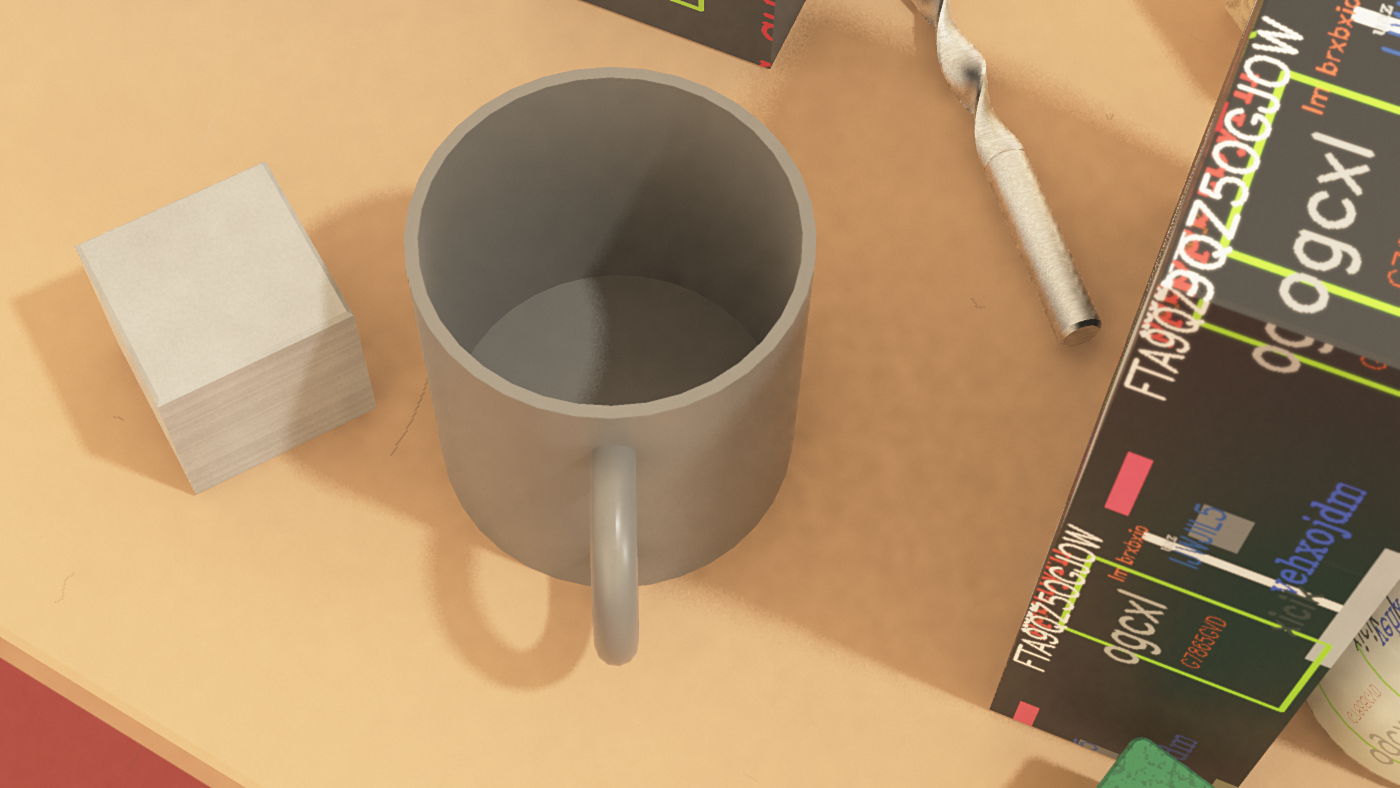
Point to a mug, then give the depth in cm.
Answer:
(613, 303), 57.3 cm

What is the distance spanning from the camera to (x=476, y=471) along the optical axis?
512mm

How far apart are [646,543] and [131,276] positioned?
138mm

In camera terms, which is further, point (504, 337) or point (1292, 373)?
point (504, 337)

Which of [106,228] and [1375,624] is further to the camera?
[106,228]

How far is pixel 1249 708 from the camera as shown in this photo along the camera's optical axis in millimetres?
468

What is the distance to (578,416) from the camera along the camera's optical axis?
45.9 centimetres

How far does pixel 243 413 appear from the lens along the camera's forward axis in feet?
1.73

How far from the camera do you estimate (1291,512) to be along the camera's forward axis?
1.285 ft

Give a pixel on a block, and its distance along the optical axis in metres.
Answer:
[230,325], 0.515 metres

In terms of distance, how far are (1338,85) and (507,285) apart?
0.25 m

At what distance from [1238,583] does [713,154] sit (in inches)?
6.51

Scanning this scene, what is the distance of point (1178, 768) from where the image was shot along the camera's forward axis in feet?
1.58

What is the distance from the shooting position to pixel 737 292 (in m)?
0.56

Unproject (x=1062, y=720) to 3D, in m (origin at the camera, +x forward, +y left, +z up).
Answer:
(0.514, -0.085, -0.077)

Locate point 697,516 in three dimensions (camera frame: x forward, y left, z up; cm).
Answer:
(51.4, 0.1, -2.9)

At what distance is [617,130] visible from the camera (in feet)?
1.70
